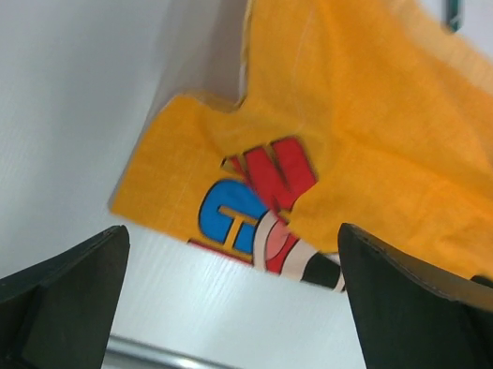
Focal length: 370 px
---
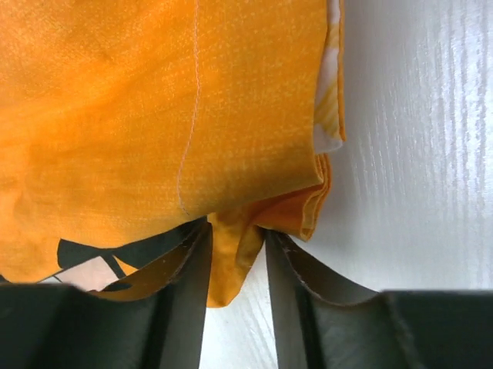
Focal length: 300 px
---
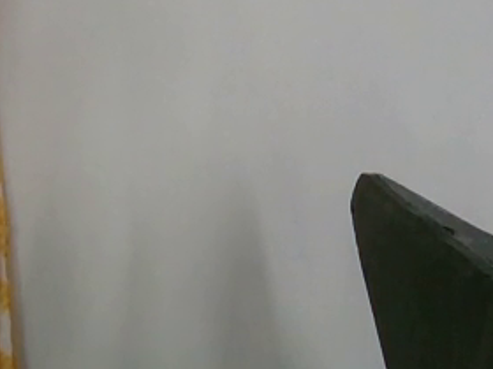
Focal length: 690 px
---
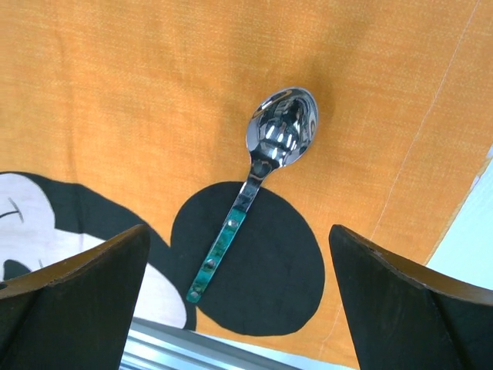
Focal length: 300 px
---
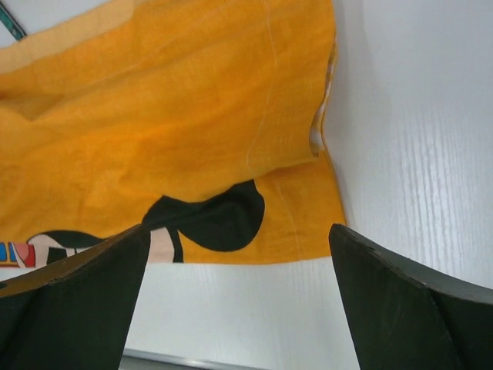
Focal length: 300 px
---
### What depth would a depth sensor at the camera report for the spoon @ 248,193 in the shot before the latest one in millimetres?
In camera coordinates, the spoon @ 248,193 in the shot before the latest one has a depth of 220 mm.

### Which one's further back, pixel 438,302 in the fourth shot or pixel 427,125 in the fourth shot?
Between pixel 438,302 in the fourth shot and pixel 427,125 in the fourth shot, the one lying at greater depth is pixel 427,125 in the fourth shot.

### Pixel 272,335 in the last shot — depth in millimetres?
Pixel 272,335 in the last shot is at a depth of 293 mm.

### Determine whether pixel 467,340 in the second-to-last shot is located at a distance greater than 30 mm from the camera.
Yes.

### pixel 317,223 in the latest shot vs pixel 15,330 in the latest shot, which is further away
Of the pair pixel 317,223 in the latest shot and pixel 15,330 in the latest shot, the one farther out is pixel 317,223 in the latest shot.

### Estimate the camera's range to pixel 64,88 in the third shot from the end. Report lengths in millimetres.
The picture puts pixel 64,88 in the third shot from the end at a depth of 235 mm.

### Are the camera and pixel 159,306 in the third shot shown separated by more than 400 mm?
No.

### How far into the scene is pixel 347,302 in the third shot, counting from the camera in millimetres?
Seen from the camera, pixel 347,302 in the third shot lies at a depth of 220 mm.

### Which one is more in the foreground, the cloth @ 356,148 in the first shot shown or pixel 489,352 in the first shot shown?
From the camera's viewpoint, the closer of the cloth @ 356,148 in the first shot shown and pixel 489,352 in the first shot shown is pixel 489,352 in the first shot shown.

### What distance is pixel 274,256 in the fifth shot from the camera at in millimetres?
Pixel 274,256 in the fifth shot appears at a camera distance of 279 mm.

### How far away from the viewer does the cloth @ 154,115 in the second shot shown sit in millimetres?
Measured from the camera, the cloth @ 154,115 in the second shot shown is 134 mm away.

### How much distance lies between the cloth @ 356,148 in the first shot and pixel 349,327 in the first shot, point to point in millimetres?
Between the cloth @ 356,148 in the first shot and pixel 349,327 in the first shot, the distance is 190 mm.

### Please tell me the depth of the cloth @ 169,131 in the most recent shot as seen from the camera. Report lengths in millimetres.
In camera coordinates, the cloth @ 169,131 in the most recent shot has a depth of 295 mm.

